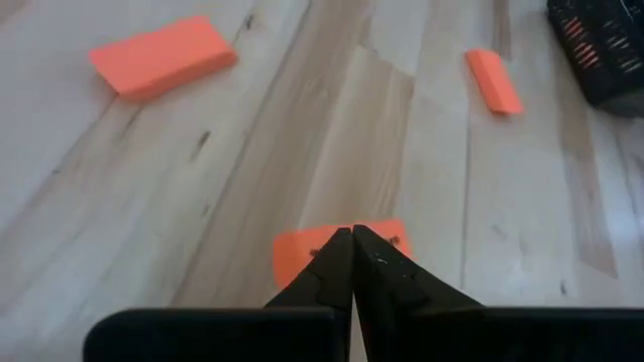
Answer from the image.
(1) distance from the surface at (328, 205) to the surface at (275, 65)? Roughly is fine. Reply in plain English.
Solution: My estimate is 76 mm.
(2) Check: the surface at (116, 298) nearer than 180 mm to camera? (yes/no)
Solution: Yes.
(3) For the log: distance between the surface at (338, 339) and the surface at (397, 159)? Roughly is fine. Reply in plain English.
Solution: I get 146 mm.
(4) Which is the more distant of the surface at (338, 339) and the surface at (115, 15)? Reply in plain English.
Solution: Looks like the surface at (115, 15).
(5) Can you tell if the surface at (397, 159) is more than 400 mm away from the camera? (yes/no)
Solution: No.
